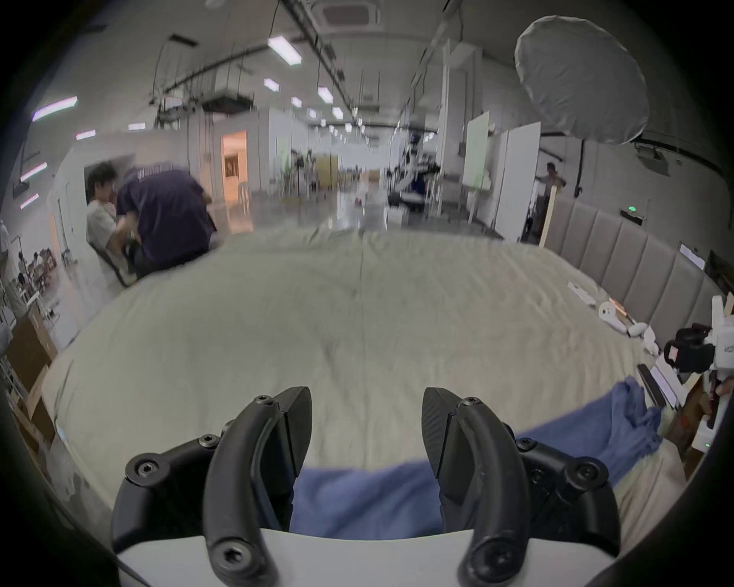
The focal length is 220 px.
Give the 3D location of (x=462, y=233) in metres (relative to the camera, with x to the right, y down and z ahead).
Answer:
(1.426, -0.922, 2.996)

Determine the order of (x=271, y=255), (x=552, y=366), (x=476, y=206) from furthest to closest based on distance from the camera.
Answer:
(x=476, y=206)
(x=271, y=255)
(x=552, y=366)

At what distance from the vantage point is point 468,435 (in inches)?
2.46

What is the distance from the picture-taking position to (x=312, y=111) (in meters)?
5.113

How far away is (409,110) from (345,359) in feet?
24.693

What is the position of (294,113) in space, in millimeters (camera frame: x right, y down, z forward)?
(-2320, -5771, 5112)

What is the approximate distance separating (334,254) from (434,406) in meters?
0.647

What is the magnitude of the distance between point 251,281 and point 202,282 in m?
0.177

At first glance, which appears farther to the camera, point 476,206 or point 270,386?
point 476,206

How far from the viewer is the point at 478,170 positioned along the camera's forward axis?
3176 mm

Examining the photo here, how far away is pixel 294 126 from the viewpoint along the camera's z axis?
5.296 m

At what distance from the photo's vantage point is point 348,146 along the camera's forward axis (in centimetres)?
565.5

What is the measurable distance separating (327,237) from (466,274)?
54.8 centimetres

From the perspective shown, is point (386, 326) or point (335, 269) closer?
point (386, 326)

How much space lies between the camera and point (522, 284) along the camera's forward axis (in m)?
0.596

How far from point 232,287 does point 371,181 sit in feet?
20.738

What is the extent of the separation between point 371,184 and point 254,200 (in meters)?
3.399

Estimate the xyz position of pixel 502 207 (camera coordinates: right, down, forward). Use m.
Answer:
(2.098, -1.353, 2.783)

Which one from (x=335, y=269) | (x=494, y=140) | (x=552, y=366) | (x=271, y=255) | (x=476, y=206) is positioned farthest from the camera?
(x=476, y=206)

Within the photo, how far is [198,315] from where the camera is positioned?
0.399 m

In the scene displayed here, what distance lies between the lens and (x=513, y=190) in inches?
94.44

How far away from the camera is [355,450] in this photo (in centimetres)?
21.2

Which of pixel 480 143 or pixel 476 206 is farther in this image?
pixel 476 206
